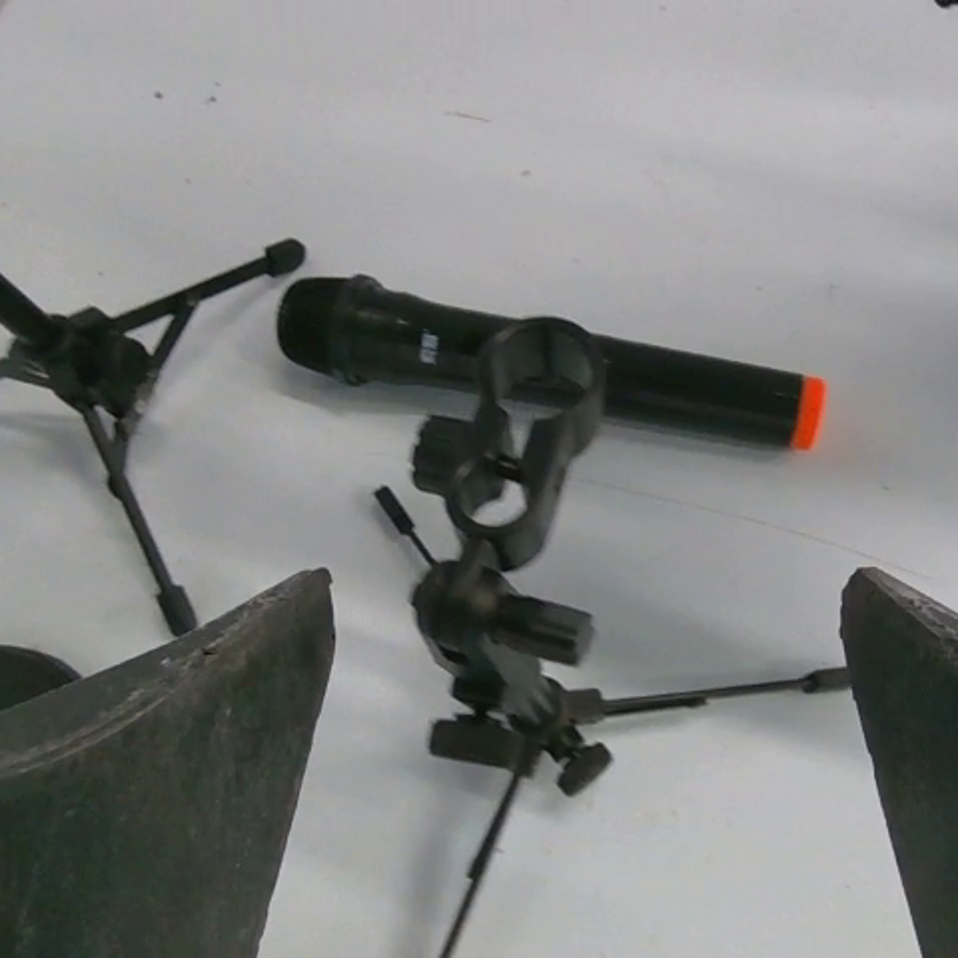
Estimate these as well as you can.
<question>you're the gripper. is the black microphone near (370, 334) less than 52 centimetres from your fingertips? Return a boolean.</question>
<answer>true</answer>
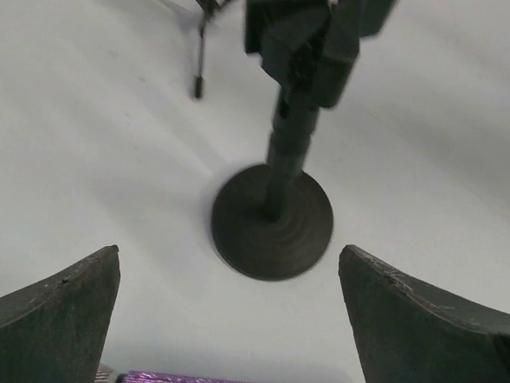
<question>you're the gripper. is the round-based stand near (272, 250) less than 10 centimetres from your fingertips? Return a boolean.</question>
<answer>false</answer>
